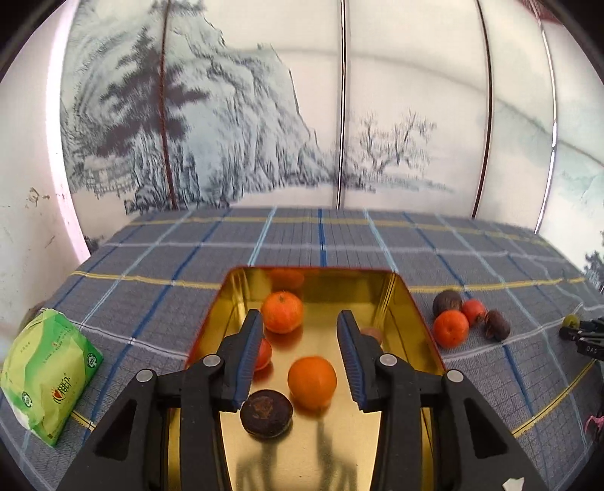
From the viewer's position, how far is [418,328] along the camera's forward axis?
17.2 centimetres

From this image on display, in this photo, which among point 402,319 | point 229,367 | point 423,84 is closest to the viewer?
point 229,367

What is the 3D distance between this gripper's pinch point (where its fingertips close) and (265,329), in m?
0.11

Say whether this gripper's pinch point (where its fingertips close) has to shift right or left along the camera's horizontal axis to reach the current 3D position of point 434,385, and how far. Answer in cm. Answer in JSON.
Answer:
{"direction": "right", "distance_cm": 4.6}

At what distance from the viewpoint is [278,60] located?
1.426 ft

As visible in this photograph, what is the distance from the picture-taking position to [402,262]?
334mm

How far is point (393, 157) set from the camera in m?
0.58

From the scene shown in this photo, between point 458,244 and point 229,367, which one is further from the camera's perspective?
point 458,244

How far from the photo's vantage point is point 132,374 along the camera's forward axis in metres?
0.16

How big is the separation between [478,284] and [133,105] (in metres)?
0.90

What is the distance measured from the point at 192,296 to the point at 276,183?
44.1 centimetres

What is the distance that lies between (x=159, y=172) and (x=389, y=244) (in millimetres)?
633

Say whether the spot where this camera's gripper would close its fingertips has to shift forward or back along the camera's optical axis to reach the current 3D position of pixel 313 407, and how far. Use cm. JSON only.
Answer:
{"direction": "forward", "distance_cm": 2.0}

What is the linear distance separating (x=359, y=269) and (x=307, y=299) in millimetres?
67

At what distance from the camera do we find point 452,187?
600mm

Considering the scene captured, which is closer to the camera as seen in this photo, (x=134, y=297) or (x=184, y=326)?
(x=184, y=326)

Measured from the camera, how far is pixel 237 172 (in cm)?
59.0

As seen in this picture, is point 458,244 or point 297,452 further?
point 458,244

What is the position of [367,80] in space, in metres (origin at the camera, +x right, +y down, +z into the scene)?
(0.179, -0.471, 0.472)

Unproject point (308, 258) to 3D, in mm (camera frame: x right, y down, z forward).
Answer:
(11, 2, 342)

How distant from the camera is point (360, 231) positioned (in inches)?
16.79

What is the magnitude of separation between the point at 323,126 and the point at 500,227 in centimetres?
59.7

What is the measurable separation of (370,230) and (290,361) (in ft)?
1.03

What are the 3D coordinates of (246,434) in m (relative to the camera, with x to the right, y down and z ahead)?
(-0.040, 0.130, 0.131)

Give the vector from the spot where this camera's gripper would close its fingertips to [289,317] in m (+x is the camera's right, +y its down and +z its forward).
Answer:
(-0.010, 0.020, 0.075)

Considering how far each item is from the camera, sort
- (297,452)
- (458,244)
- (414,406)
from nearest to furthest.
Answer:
(414,406) < (297,452) < (458,244)

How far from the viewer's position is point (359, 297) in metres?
0.25
